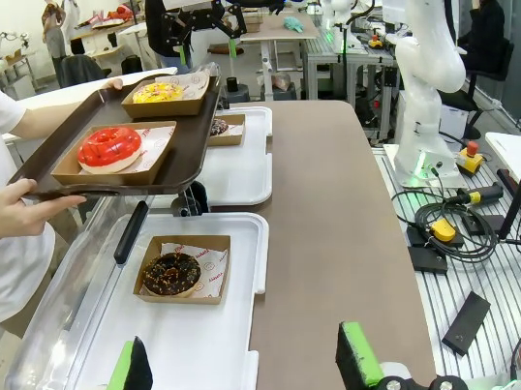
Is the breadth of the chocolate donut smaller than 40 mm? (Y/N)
N
